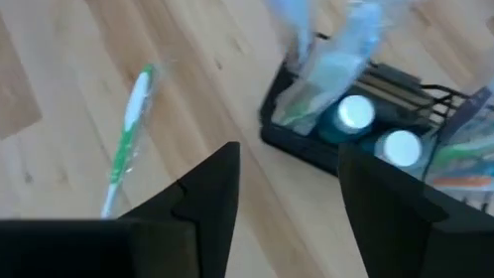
Q: Tell me whether the jaws would still fall short of the toothbrush at pixel (141, 95) once pushed 8 cm along their axis. Return a boolean.
A: True
Q: How far forward along the tool axis does the white cap at pixel (356, 112) sit relative to the gripper's fingertips? (Unit: centimetres) Roughly is fine.
A: 10 cm.
